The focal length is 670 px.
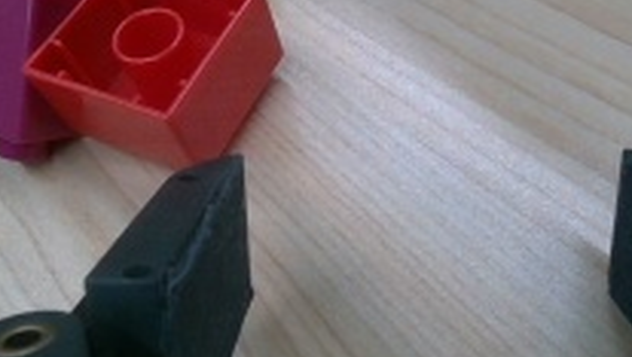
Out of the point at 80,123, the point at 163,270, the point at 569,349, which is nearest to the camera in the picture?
the point at 163,270

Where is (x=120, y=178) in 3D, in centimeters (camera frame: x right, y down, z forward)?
(-3.7, 0.0, 13.2)

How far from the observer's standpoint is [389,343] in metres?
0.106

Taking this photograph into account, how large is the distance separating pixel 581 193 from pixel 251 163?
61 millimetres

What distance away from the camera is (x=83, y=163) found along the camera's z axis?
0.445 feet

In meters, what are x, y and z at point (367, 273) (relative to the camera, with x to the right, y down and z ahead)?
(0.009, 0.016, 0.113)

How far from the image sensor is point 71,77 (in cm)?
10.7

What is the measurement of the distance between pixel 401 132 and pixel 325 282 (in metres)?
0.032

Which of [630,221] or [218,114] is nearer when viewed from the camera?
[630,221]

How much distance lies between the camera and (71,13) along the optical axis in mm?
104

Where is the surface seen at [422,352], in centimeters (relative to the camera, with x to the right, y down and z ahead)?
(1.7, 2.7, 10.5)

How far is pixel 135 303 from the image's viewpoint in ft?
0.209

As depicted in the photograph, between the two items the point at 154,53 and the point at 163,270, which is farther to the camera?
the point at 154,53

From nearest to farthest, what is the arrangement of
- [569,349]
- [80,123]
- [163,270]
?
[163,270] → [569,349] → [80,123]

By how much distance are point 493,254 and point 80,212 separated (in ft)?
0.252

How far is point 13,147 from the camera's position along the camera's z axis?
131 millimetres

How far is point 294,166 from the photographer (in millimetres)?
126

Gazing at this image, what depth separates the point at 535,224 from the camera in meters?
0.111

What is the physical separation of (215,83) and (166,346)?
49 mm

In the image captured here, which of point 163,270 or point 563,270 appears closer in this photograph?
point 163,270

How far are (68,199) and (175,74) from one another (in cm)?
4.4

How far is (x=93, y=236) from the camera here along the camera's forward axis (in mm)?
127
